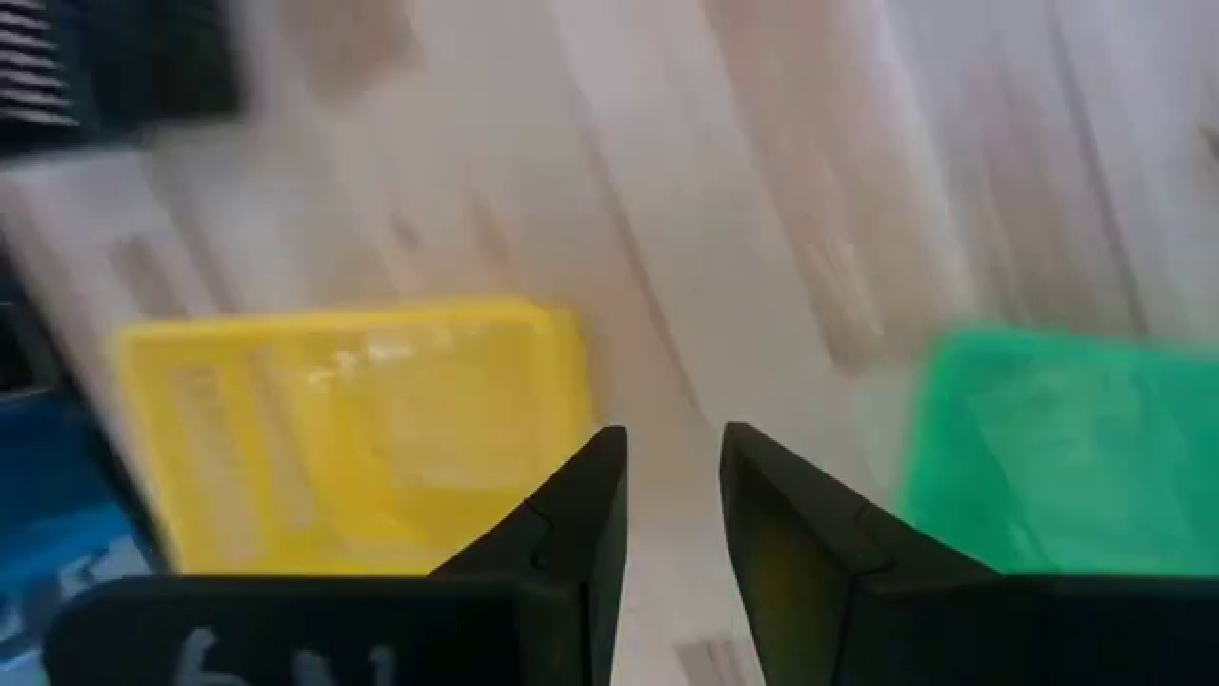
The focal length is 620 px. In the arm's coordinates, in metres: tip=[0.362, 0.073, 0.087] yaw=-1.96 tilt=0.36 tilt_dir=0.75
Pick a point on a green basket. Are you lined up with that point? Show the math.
Green basket: pixel (1059, 483)
Spot straight below the gripper: (747, 345)
Gap right in the image: about 0.094 m
Gap up in the image: about -0.036 m
Image right, in the arm's axes = (cos(yaw), sin(yaw)) = (cos(-1.96), sin(-1.96)) = (-0.379, -0.925)
Image up, in the arm's axes = (-sin(yaw), cos(yaw)) = (0.925, -0.379)
Move = gap right * image right + gap up * image up = 0.094 * (-0.379, -0.925) + (-0.036) * (0.925, -0.379) = (-0.069, -0.073) m
Goal = tip + move = (0.362, 0.073) + (-0.069, -0.073) = (0.293, 0.000) m
Distance to move = sqrt((-0.069)^2 + (-0.073)^2) = 0.100 m
Lined up (within 0.02 m)? 0.100 >= 0.02, so no
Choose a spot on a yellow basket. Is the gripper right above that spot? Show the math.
Yellow basket: pixel (353, 431)
Spot straight below the gripper: (747, 345)
Gap right in the image: about -0.155 m
Gap up in the image: about -0.046 m
Image right, in the arm's axes = (cos(yaw), sin(yaw)) = (cos(-1.96), sin(-1.96)) = (-0.379, -0.925)
Image up, in the arm's axes = (-sin(yaw), cos(yaw)) = (0.925, -0.379)
Move = gap right * image right + gap up * image up = -0.155 * (-0.379, -0.925) + (-0.046) * (0.925, -0.379) = (0.016, 0.161) m
Goal = tip + move = (0.362, 0.073) + (0.016, 0.161) = (0.378, 0.234) m
Distance to move = sqrt(0.016^2 + 0.161^2) = 0.162 m
Lined up (within 0.02 m)? 0.162 >= 0.02, so no
